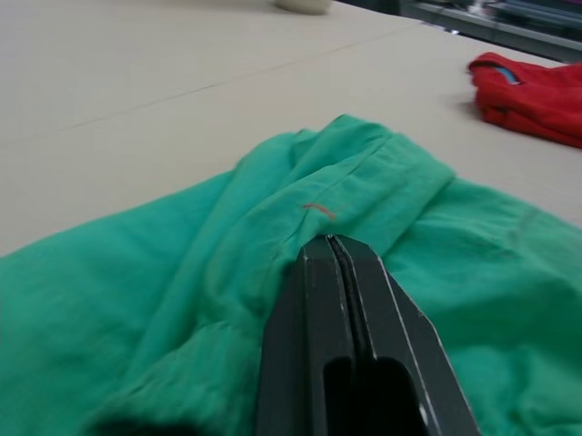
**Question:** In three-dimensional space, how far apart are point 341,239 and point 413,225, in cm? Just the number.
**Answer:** 4

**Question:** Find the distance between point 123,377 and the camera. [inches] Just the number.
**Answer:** 3

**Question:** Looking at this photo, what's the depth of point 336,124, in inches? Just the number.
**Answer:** 6

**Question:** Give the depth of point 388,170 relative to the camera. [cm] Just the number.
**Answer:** 12

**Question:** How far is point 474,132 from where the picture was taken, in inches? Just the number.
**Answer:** 12

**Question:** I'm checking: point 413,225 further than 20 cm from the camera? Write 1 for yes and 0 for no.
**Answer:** 0

